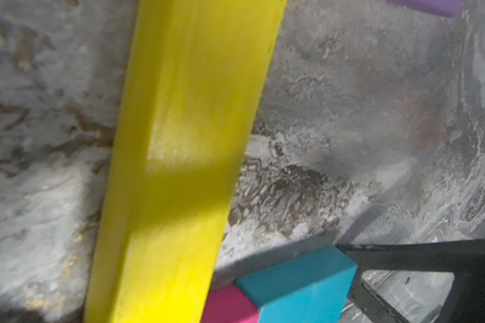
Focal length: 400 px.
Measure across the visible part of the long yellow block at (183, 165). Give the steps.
True span ~ 2.9 cm
Endpoints: (114, 149), (236, 179)
Span in pixels = sqrt((236 - 114)**2 + (179 - 149)**2) = 126 px
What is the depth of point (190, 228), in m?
0.093
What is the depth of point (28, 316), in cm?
8.9
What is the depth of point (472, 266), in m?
0.173
